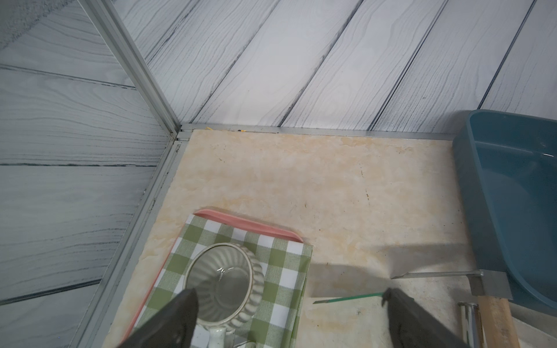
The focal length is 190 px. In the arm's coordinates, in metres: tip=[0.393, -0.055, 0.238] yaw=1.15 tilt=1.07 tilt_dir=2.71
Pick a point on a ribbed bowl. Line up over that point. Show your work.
Ribbed bowl: at (223, 277)
Where the gripper would land: (282, 314)
Offset right in the image ≈ -0.092 m
Offset up in the image ≈ 0.044 m
Image right, in the arm's axes = (cos(yaw), sin(yaw)) = (cos(1.15), sin(1.15)) = (0.408, 0.913)
Image up, in the arm's axes = (-sin(yaw), cos(yaw)) = (-0.913, 0.408)
Move = offset right × image right + offset up × image up = -0.092 × (0.408, 0.913) + 0.044 × (-0.913, 0.408) = (-0.078, -0.066) m
Goal = tip + move = (0.393, -0.055) + (-0.078, -0.066) = (0.315, -0.121) m
Length of the move = √((-0.078)² + (-0.066)²) = 0.102 m
Lined up before moving (within 0.02 m)? 0.102 ≥ 0.02, so no
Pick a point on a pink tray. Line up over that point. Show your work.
Pink tray: at (241, 224)
Where the gripper would land: (282, 314)
Offset right in the image ≈ -0.073 m
Offset up in the image ≈ 0.127 m
Image right, in the arm's axes = (cos(yaw), sin(yaw)) = (cos(1.15), sin(1.15)) = (0.408, 0.913)
Image up, in the arm's axes = (-sin(yaw), cos(yaw)) = (-0.913, 0.408)
Move = offset right × image right + offset up × image up = -0.073 × (0.408, 0.913) + 0.127 × (-0.913, 0.408) = (-0.146, -0.015) m
Goal = tip + move = (0.393, -0.055) + (-0.146, -0.015) = (0.247, -0.070) m
Length of the move = √((-0.146)² + (-0.015)²) = 0.147 m
Lined up before moving (within 0.02 m)? 0.147 ≥ 0.02, so no
